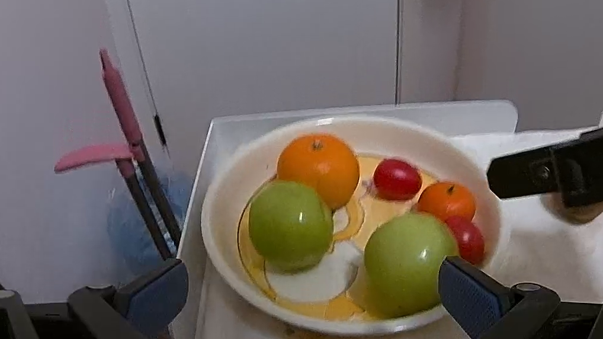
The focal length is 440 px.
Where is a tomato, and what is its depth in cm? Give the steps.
Location: (396, 179)
Edges: (373, 179), (422, 179)
Apparent size = 422 - 373 = 49 px
Actual size ~ 3.6 cm
Distance = focal length * actual size / apparent size = 440 * 3.6 / 49 = 32.3 cm
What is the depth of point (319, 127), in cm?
36.0
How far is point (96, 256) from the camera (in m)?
0.996
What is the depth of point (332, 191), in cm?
30.2
